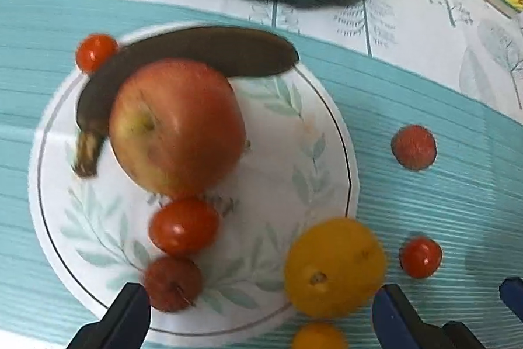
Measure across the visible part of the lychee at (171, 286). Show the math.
Real size ~ 2.8 cm
Edge pixels: (171, 256), (171, 312)
Size in pixels = 312 - 256 = 56 px
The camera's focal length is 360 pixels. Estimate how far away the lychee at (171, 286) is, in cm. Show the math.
Distance = focal length * real size / size in pixels = 360 * 2.8 / 56 = 18.0 cm
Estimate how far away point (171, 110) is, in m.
0.148
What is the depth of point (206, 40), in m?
0.195
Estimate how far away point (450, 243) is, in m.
0.246
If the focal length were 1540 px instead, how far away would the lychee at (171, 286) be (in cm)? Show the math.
Distance = focal length * real size / size in pixels = 1540 * 2.8 / 56 = 77.0 cm
